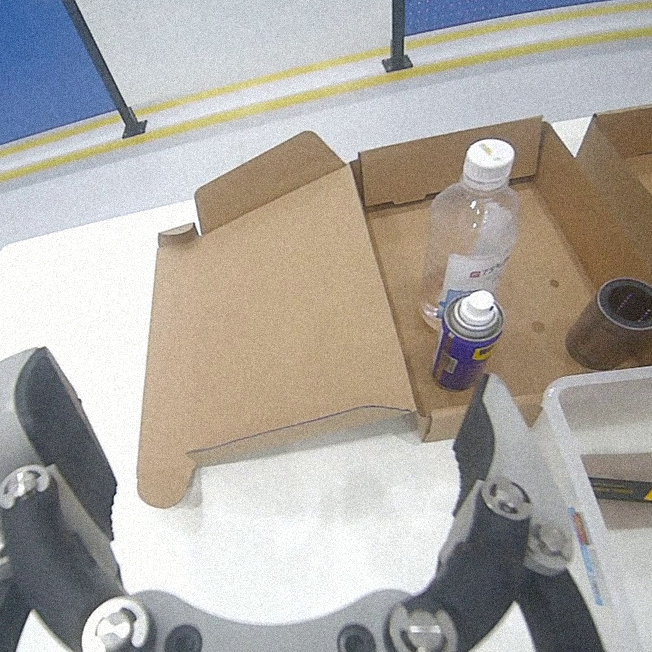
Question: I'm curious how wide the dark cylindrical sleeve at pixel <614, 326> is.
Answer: 2.1 inches.

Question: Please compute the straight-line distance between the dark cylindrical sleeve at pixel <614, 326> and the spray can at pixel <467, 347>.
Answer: 4.6 inches.

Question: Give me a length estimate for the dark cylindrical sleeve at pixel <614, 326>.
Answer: 3.3 inches.

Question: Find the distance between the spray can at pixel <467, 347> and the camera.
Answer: 12.5 inches.

